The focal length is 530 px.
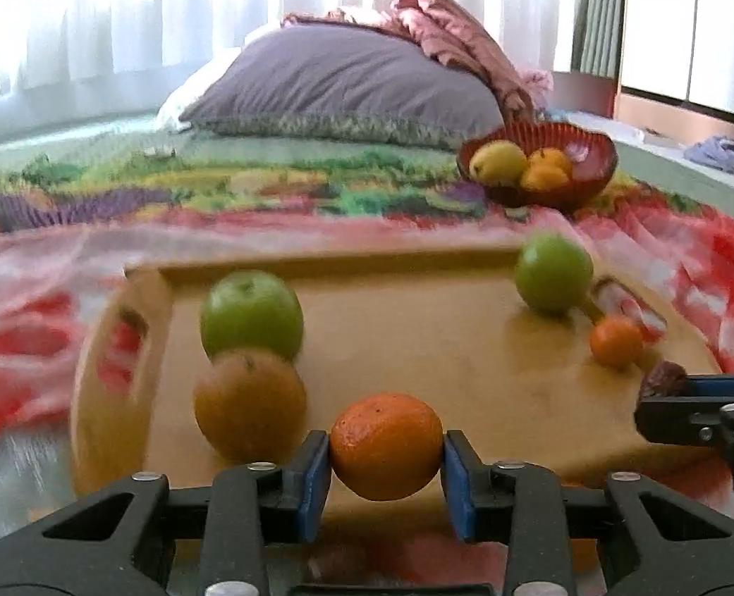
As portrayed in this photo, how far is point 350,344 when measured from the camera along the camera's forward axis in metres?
0.32

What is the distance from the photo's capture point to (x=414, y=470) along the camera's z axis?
132 mm

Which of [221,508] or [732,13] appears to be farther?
[732,13]

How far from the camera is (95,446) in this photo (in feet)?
0.67

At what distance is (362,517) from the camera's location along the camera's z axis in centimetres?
18.8

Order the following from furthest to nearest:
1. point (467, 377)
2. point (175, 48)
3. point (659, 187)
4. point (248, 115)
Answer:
point (175, 48)
point (248, 115)
point (659, 187)
point (467, 377)

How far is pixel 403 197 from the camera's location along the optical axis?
61.2 cm

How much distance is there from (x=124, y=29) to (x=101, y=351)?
158.4 cm

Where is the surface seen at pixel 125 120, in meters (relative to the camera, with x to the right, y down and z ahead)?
(-0.686, -0.505, 1.324)

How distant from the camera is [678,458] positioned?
0.22m

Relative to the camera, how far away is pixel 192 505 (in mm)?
91

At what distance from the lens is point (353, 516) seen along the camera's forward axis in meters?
0.19

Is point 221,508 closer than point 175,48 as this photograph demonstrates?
Yes

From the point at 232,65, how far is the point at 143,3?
0.68 meters

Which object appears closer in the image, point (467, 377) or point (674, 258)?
point (467, 377)

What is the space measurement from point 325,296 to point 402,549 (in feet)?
0.70

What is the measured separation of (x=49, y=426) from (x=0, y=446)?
1.29 inches

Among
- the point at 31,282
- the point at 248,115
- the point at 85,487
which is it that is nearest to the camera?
the point at 85,487

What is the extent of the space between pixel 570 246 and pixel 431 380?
5.74 inches

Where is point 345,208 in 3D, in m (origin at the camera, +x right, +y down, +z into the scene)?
(-0.024, -0.101, 0.584)

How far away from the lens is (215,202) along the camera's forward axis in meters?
0.59

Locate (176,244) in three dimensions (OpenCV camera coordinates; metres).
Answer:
(-0.174, -0.049, 0.460)

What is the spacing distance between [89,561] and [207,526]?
2.2 cm
